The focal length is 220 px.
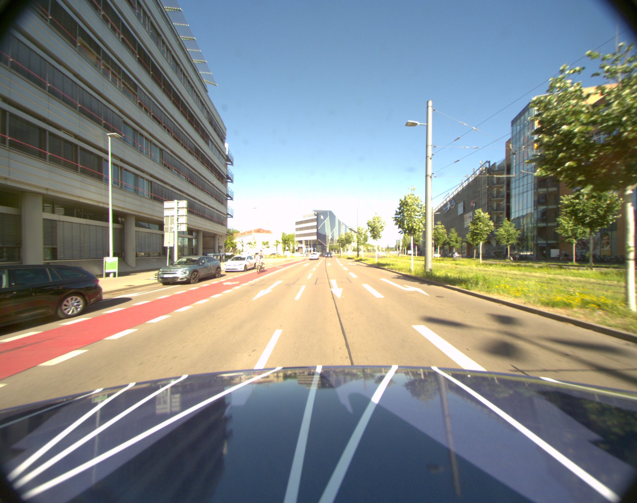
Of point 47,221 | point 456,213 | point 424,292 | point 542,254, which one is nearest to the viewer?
point 424,292

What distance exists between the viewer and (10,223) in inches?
395

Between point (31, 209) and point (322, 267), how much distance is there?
63.8 ft

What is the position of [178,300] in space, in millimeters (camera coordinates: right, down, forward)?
(-5348, 1765, 8477)

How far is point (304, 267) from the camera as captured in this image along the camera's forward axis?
2359 cm

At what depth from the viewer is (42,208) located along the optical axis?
10.8m

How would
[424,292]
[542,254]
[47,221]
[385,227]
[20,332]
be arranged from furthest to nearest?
[542,254] > [385,227] > [47,221] > [424,292] > [20,332]

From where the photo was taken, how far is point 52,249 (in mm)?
11729

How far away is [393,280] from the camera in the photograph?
1240 centimetres

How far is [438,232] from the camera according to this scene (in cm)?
3738

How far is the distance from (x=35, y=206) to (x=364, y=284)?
15.9 m

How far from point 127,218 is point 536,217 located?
61.4 meters

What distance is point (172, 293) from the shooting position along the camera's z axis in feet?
33.3

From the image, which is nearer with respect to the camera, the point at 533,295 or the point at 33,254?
the point at 533,295

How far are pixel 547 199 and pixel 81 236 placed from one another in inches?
2563

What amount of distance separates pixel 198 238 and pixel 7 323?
82.3 ft

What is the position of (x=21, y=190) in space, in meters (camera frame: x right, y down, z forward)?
(-12.68, -2.70, 9.51)

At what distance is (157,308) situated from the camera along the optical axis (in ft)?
23.9

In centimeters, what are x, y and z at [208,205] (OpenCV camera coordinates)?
(-1472, -633, 2947)

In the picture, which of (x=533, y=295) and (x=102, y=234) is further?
(x=102, y=234)

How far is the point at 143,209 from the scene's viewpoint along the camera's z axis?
16.9 metres

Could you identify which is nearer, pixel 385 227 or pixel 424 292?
pixel 424 292

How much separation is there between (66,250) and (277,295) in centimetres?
1301
